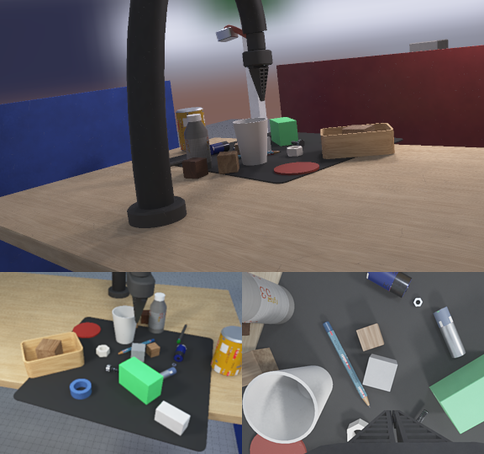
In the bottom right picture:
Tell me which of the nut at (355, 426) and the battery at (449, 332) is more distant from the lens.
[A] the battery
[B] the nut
B
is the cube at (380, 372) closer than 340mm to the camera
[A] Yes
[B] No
A
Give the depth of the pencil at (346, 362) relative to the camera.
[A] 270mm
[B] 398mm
A
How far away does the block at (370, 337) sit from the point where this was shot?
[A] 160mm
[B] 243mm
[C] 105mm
B
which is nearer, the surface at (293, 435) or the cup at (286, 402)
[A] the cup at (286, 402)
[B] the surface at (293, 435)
B
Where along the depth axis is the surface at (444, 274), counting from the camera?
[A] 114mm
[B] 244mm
B
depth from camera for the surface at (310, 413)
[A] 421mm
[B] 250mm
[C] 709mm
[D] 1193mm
B
